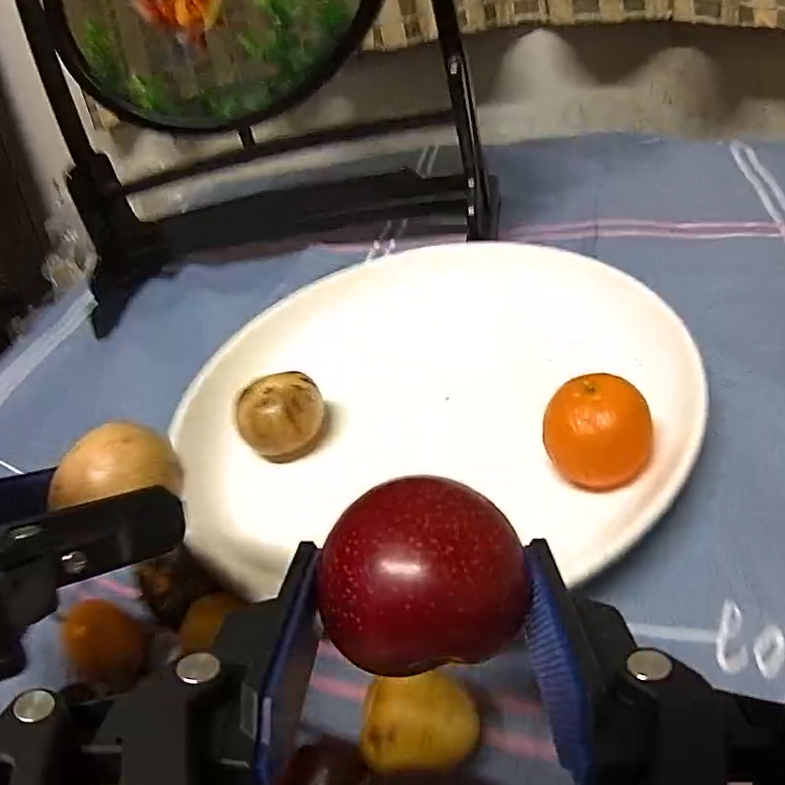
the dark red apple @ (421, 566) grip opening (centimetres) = 3.9
